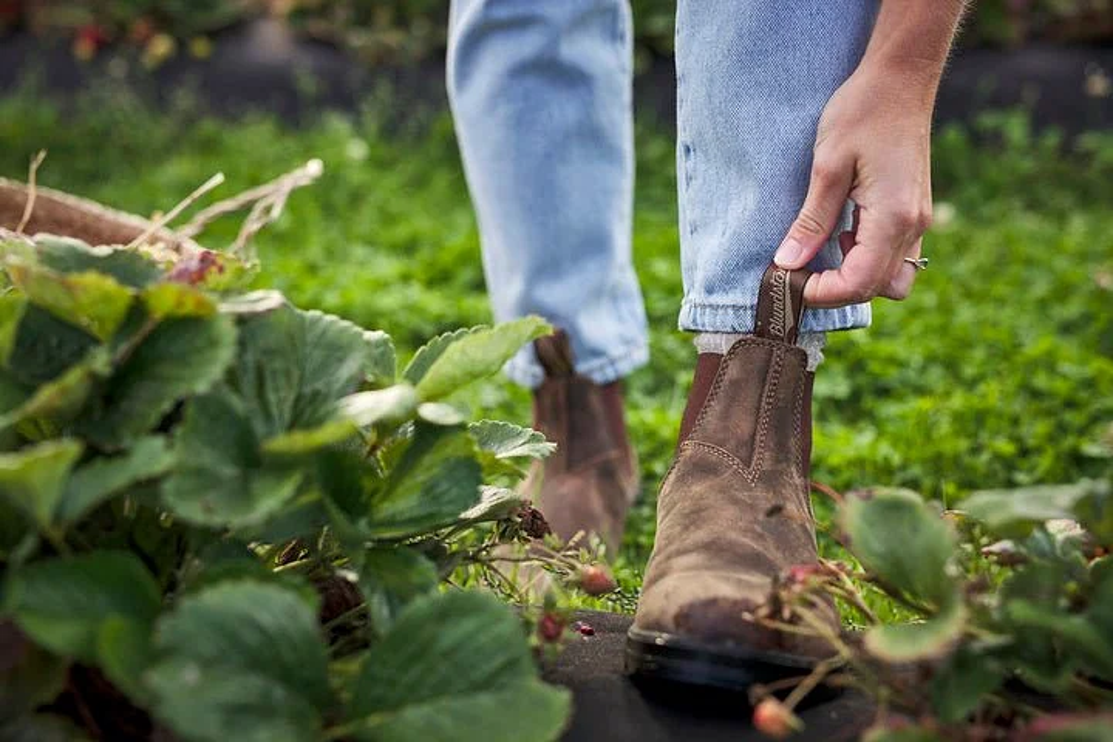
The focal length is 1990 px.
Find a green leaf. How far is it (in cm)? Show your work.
Position in the image: (245, 656)
Edges: (149, 673), (326, 659)
Apparent size = √((326 − 149)² + (673 − 659)²) = 178 px
Actual size ≈ 7.5 cm
Distance from the camera = focal length × actual size / apparent size = 1990 × 7.5 / 178 = 83.8 cm
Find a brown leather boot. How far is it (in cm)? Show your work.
Position in the image: (735, 512)
Edges: (701, 682), (781, 271)
Apparent size = √((781 − 701)² + (682 − 271)²) = 419 px
Actual size ≈ 22.3 cm
Distance from the camera = focal length × actual size / apparent size = 1990 × 22.3 / 419 = 105.9 cm
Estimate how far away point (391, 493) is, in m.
0.966
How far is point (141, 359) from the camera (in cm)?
91.3
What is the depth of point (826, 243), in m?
1.103
